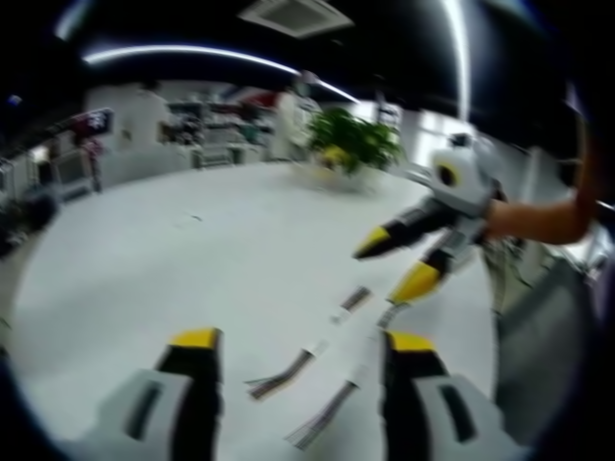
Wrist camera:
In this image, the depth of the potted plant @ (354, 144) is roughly 636 millimetres.
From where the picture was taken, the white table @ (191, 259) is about 270 millimetres away.
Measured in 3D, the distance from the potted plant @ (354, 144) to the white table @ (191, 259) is 612 millimetres.
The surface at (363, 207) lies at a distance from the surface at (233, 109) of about 5796 millimetres.
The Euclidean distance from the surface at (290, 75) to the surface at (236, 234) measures 5914 millimetres.
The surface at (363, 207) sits 603 millimetres from the camera.
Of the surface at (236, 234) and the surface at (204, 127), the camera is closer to the surface at (236, 234).
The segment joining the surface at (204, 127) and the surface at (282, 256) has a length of 5899 millimetres.
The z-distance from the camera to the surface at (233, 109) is 4604 millimetres.
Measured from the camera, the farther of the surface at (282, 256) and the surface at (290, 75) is the surface at (290, 75).
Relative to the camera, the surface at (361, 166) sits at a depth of 676 millimetres.
